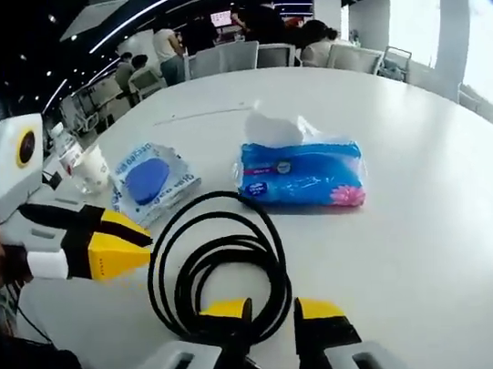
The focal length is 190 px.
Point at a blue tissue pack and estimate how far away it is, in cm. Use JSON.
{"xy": [302, 170], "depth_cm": 20.0}
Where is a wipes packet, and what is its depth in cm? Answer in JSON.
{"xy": [149, 183], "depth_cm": 24.3}
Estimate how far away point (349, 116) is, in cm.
34.5
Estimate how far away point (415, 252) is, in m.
0.159
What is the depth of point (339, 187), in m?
0.187
